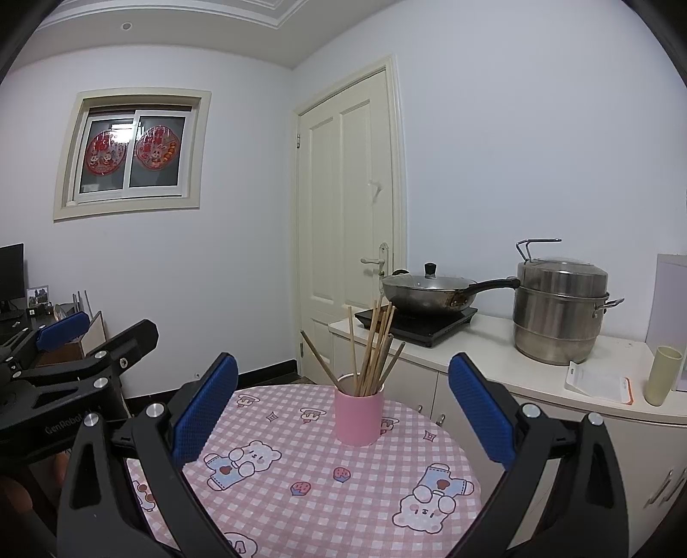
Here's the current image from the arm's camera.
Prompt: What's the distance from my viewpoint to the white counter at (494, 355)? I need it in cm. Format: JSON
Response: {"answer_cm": 55.9}

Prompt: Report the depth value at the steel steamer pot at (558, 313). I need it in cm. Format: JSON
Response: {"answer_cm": 44.0}

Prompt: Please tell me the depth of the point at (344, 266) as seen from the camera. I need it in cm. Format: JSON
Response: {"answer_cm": 149.6}

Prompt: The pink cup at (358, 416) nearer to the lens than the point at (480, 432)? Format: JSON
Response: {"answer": false}

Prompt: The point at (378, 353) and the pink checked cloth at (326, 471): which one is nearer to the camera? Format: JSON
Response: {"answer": "pink checked cloth at (326, 471)"}

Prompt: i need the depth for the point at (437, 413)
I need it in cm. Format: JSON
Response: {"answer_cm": 55.5}

